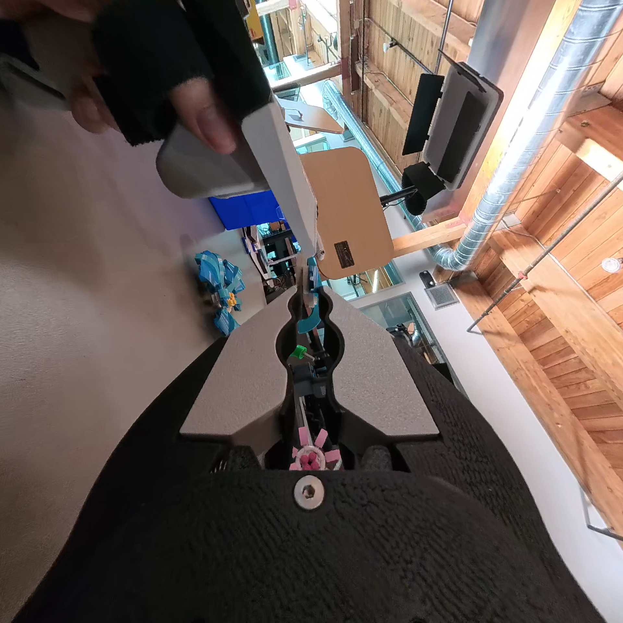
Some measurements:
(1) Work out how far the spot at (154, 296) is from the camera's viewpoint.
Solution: 181mm
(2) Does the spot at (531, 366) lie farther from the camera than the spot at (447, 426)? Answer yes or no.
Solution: yes
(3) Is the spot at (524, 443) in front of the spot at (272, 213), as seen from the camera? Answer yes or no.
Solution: no
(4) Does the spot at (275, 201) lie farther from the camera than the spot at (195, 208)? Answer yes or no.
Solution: yes
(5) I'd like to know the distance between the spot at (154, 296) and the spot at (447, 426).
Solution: 188mm
